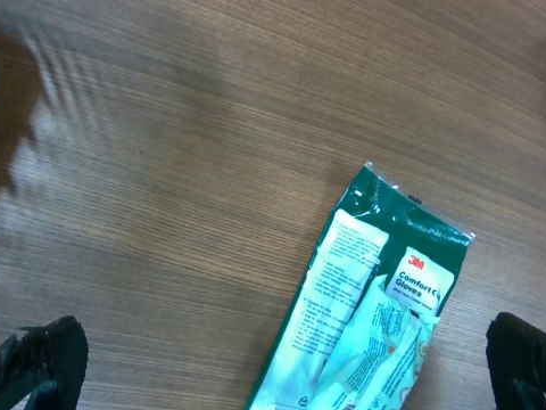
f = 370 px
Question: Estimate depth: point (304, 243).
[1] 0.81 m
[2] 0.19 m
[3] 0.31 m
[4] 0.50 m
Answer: [3]

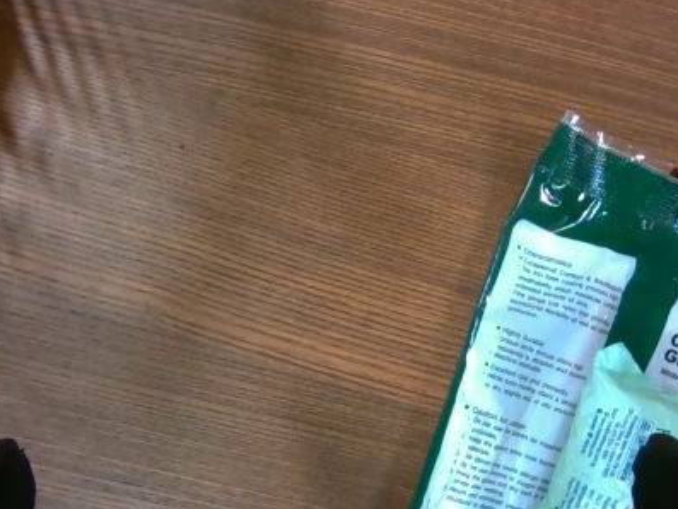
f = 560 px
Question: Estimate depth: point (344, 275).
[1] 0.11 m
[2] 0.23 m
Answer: [2]

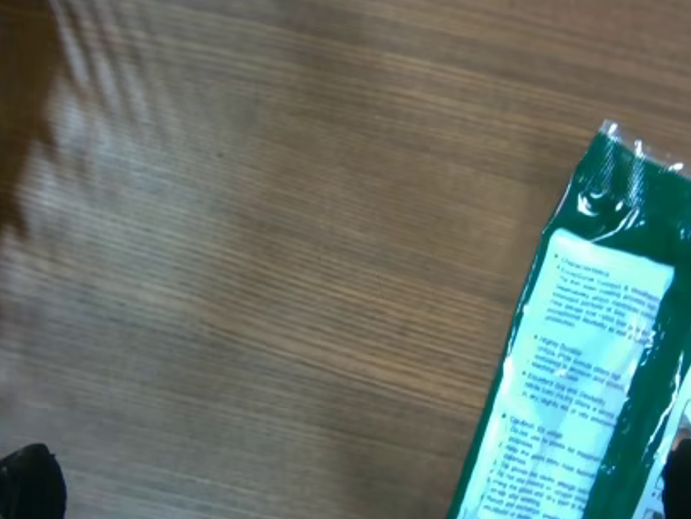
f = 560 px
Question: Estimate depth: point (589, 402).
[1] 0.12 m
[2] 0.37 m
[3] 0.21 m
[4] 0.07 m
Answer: [3]

